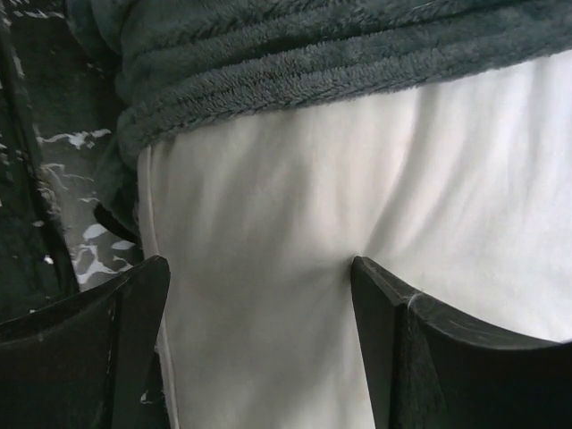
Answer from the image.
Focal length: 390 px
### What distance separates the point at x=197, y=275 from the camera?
15.0 cm

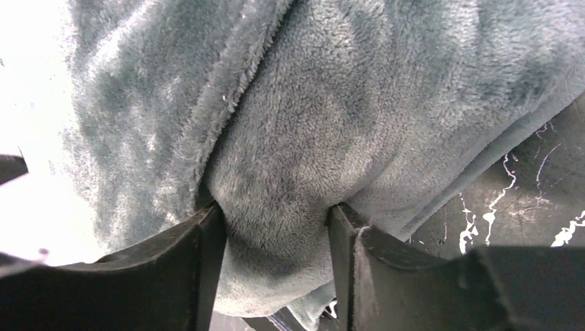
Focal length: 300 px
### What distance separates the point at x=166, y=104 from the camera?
12.1 cm

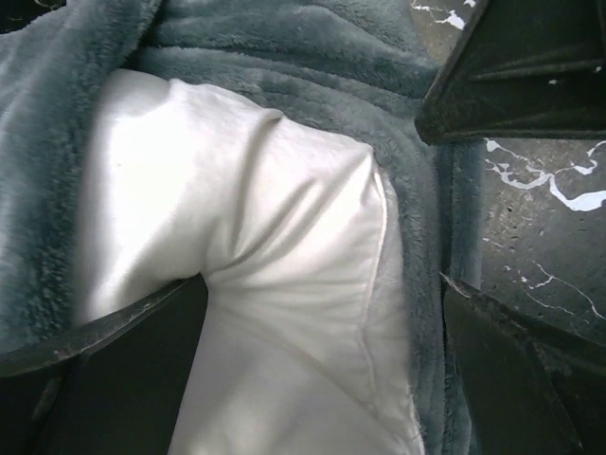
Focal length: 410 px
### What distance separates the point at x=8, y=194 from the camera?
13.6 cm

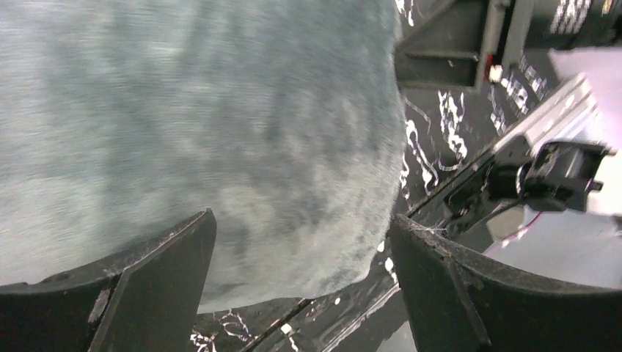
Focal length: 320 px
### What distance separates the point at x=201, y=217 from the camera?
13.3 cm

